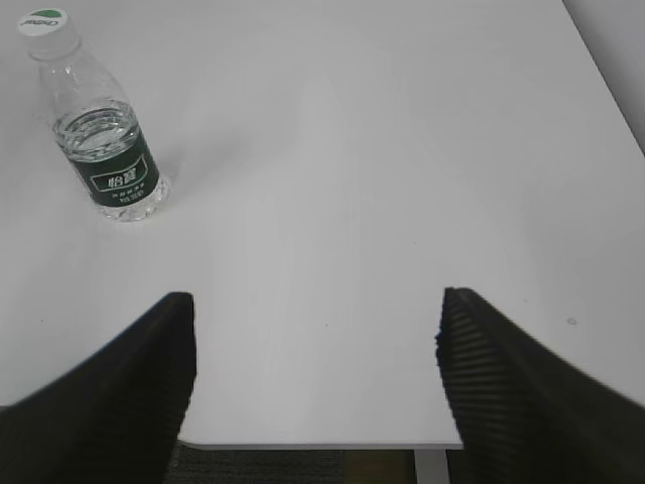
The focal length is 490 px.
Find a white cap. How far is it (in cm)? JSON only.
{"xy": [50, 35], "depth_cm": 30.6}
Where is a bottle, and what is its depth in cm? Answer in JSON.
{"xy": [93, 120], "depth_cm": 35.2}
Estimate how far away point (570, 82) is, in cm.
52.7
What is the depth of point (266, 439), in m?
0.320
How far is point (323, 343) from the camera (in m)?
0.358
